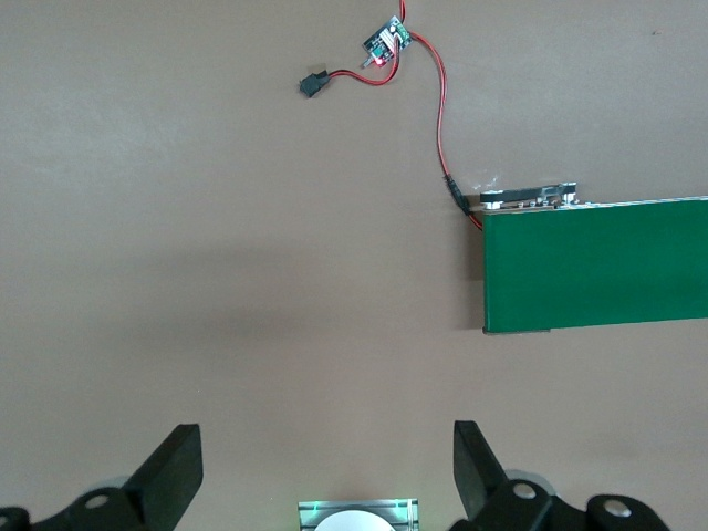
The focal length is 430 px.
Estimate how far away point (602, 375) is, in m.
0.623
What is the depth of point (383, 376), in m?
0.635
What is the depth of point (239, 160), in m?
0.565
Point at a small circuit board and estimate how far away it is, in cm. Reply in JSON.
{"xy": [379, 44], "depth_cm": 51.9}
